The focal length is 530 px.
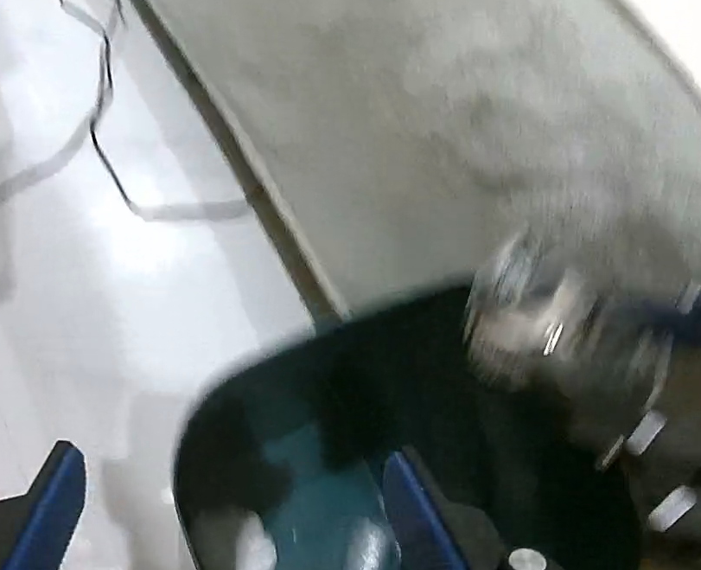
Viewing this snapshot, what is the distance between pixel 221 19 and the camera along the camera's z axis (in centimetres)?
45.1

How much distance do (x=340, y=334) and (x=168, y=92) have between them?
1.688 ft

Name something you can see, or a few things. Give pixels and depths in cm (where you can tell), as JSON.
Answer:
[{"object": "blurred pack", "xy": [539, 314], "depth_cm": 16.1}, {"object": "dark teal trash bin", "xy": [237, 435]}]

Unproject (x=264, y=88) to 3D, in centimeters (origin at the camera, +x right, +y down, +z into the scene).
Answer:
(-6.8, -17.0, 43.4)

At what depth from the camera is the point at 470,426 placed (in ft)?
1.206

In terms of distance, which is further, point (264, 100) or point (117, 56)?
point (117, 56)

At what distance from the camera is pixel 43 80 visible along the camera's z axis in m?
0.579

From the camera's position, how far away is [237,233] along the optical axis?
1.875 ft

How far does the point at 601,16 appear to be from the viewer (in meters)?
0.216

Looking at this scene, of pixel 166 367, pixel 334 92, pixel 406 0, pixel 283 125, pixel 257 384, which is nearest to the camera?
pixel 257 384

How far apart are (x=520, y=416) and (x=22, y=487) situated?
0.417 metres

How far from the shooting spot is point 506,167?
265 mm

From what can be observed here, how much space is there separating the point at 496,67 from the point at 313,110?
0.554 ft

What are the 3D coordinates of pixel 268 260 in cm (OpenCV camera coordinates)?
(-8.8, -2.6, 57.0)

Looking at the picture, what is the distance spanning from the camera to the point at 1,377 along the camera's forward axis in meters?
0.417

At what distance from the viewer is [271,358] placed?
230mm

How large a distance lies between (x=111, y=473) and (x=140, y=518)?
5.0 centimetres

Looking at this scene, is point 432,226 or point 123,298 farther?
point 123,298
